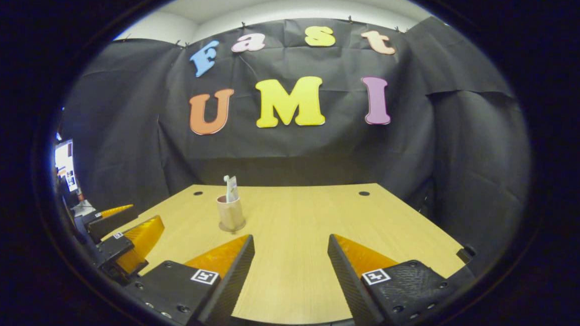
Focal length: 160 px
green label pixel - not found
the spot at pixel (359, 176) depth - 79 cm
